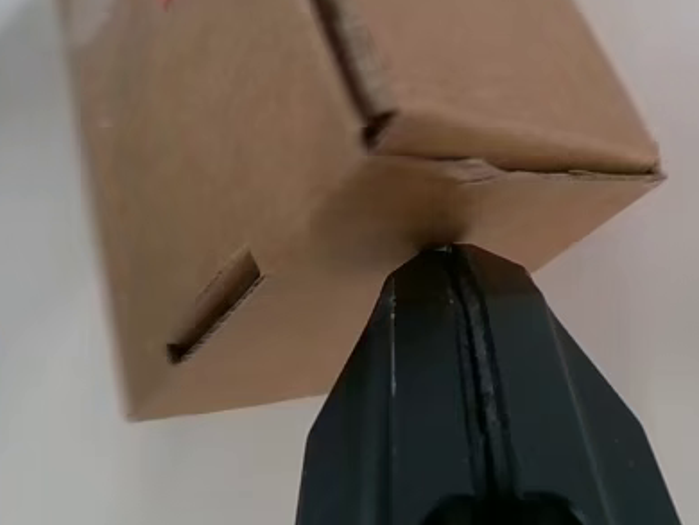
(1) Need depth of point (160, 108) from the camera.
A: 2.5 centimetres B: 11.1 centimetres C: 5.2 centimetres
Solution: B: 11.1 centimetres
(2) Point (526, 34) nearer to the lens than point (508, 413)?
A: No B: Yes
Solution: A: No
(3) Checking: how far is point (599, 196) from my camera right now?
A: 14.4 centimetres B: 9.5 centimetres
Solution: B: 9.5 centimetres
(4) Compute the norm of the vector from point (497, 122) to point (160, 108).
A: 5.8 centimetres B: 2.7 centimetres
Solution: A: 5.8 centimetres
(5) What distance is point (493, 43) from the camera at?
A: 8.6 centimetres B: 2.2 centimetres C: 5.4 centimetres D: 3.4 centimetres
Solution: A: 8.6 centimetres
